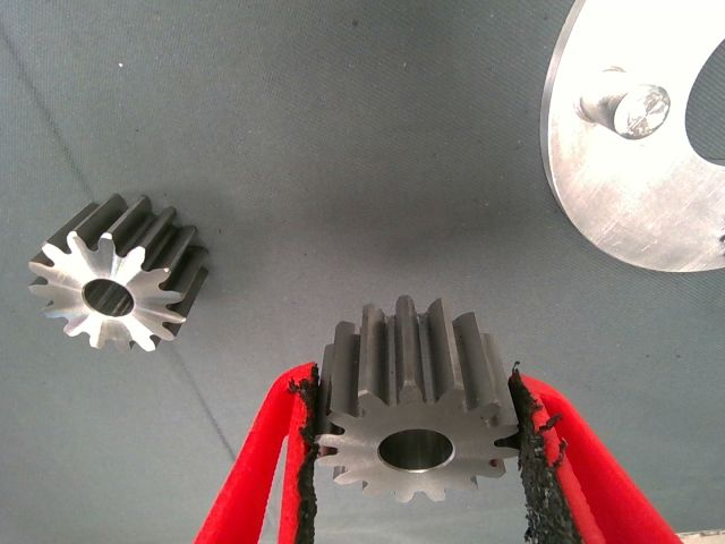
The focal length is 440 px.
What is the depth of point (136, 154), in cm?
15.1
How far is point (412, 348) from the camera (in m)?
0.086
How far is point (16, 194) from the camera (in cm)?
15.7
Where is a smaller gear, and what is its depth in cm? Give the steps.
Location: (121, 274)
Edge pixels: (69, 335), (174, 217)
Apparent size = sqrt((174 - 69)^2 + (335 - 217)^2) = 158 px
Physical size ≈ 5.5 cm
Depth = focal length * physical size / apparent size = 440 * 5.5 / 158 = 15.3 cm
